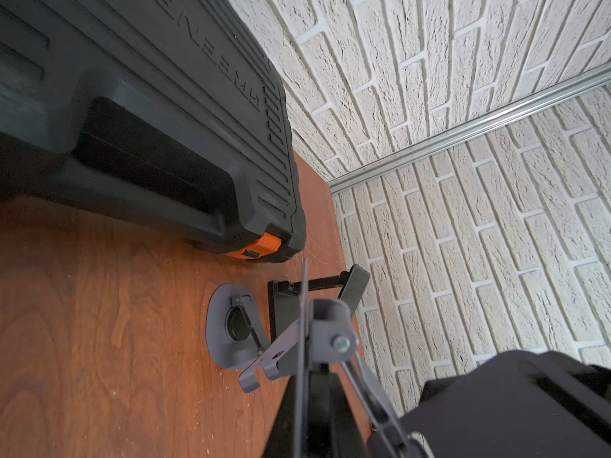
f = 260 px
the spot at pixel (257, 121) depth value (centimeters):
29
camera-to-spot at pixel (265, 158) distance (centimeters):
28
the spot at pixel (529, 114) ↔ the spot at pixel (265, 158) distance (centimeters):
70
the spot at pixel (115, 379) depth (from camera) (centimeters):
18
